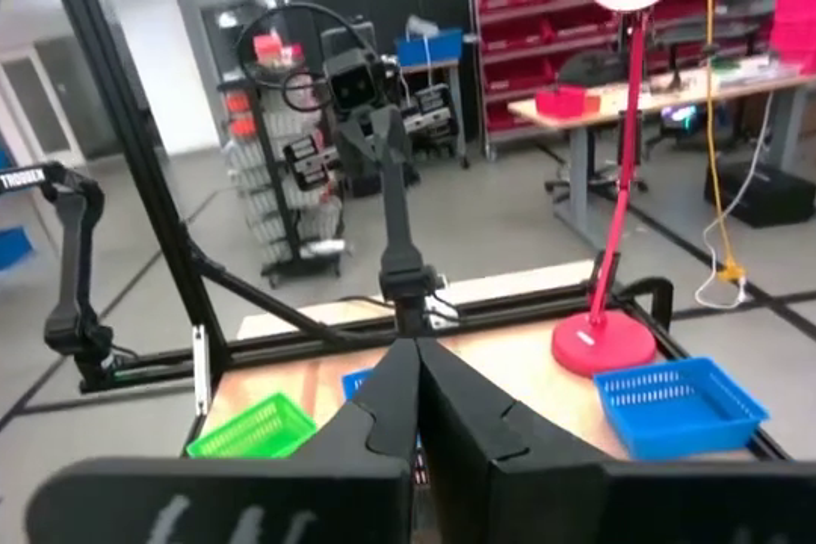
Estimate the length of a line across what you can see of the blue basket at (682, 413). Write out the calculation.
Real size ≈ 15.7 cm
Edge pixels: (609, 419), (751, 398)
Size in pixels = √((751 − 609)² + (419 − 398)²) = 144 px
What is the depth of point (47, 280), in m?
3.820
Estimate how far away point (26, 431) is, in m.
2.243
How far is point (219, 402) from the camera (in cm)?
81.6
